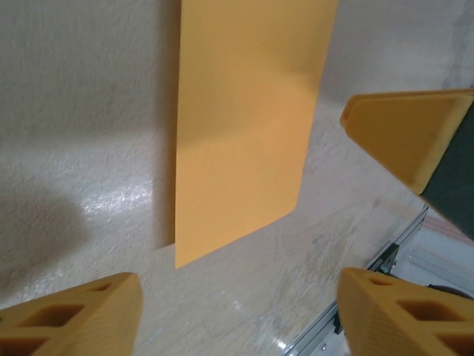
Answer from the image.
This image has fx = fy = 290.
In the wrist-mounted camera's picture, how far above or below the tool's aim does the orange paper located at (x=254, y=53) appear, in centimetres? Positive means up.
+6.5

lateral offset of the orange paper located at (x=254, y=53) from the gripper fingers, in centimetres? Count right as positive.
+0.8

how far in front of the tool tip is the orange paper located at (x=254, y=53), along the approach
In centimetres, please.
6.9

